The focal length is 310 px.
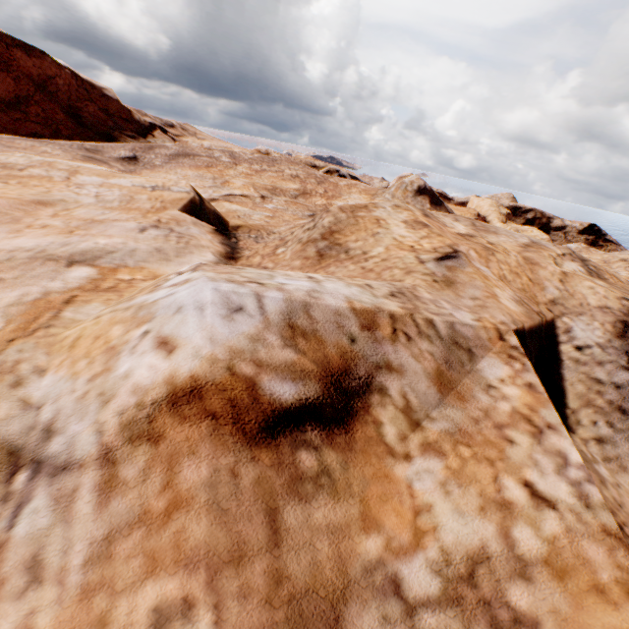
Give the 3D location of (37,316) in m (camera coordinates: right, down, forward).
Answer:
(-3.30, 0.03, 3.75)

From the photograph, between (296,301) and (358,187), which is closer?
(296,301)

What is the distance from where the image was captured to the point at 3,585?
79.4 inches

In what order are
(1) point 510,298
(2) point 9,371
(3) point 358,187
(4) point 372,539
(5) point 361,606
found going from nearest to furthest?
(5) point 361,606 → (4) point 372,539 → (2) point 9,371 → (1) point 510,298 → (3) point 358,187

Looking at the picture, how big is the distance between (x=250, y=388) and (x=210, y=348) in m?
0.50

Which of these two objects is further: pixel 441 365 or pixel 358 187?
pixel 358 187

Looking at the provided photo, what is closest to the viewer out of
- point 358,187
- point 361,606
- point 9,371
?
point 361,606

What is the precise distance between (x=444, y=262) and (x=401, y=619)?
16.4ft

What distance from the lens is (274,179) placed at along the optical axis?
21375mm

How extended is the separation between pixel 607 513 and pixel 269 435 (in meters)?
2.81

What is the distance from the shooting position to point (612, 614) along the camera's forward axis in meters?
2.10

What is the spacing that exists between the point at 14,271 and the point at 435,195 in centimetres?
2449

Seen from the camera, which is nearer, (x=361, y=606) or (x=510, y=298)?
(x=361, y=606)

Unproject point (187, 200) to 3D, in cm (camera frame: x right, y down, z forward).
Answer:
(-371, -334, 917)

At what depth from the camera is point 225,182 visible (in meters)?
18.0

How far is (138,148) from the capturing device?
1805 centimetres

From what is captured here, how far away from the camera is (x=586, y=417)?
4844mm

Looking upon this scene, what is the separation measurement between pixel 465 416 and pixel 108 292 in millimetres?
4964

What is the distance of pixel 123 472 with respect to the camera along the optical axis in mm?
2283

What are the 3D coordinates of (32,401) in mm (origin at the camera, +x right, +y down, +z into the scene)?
(-2632, 813, 2939)

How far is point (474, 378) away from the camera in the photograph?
145 inches

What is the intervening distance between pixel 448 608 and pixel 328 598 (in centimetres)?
89

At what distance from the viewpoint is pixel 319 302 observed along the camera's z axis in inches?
138
